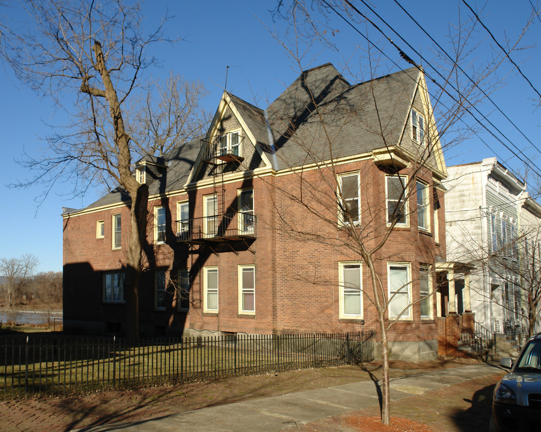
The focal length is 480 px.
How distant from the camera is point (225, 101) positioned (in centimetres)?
2216

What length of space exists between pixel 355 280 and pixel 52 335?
57.7ft

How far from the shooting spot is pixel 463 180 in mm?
24422

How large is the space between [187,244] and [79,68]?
9190 mm

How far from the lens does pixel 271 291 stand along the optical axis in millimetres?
19609

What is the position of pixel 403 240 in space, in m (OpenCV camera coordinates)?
(5.02, 0.94, 17.97)

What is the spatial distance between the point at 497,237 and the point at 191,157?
17296 mm

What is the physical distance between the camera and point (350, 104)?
1934 cm

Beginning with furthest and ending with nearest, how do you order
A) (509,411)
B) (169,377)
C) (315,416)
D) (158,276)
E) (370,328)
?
(158,276) → (370,328) → (169,377) → (315,416) → (509,411)

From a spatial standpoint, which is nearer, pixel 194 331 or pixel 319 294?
pixel 319 294

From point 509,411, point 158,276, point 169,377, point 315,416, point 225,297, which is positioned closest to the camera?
point 509,411

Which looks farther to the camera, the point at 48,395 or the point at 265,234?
the point at 265,234

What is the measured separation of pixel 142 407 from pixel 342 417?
12.9 ft

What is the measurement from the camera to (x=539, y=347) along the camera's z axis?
8.26m

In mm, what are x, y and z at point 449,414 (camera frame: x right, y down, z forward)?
(3614, 4002, 9602)

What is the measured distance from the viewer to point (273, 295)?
19.7 metres

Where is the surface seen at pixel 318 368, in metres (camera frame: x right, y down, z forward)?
(1.50, 4.80, 14.95)

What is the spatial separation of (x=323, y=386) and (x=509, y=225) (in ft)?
66.7

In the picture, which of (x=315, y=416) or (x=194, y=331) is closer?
(x=315, y=416)

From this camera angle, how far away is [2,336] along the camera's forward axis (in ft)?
78.2

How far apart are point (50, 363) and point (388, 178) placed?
13329 millimetres

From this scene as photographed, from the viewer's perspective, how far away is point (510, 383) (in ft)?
23.5

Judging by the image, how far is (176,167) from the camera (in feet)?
90.0
